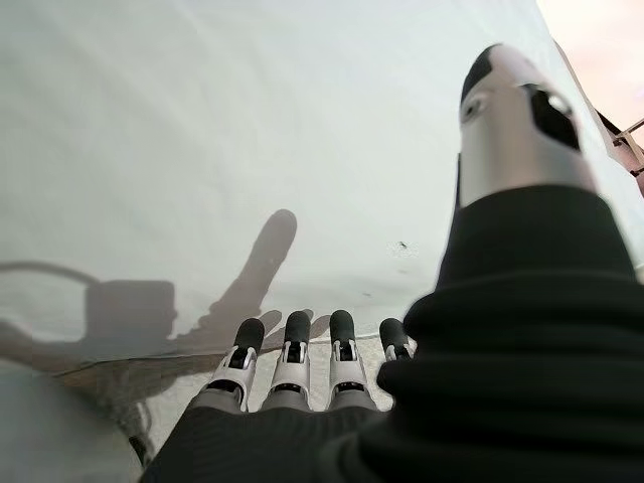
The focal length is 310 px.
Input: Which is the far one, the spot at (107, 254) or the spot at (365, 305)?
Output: spot at (365, 305)
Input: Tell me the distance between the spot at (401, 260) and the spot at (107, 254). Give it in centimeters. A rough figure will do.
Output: 16
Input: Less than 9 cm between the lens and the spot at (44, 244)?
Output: Nope.
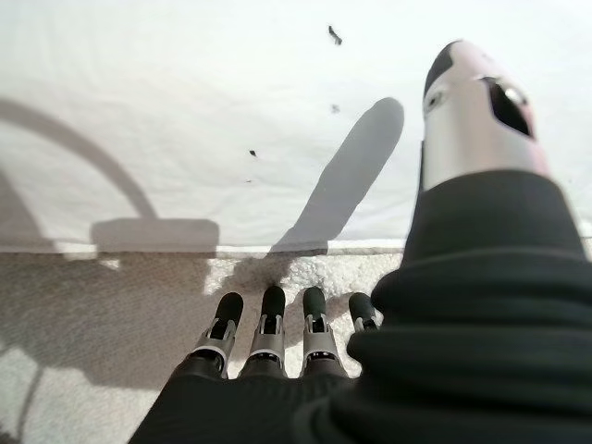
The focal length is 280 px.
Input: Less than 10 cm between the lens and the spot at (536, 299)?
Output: Yep.
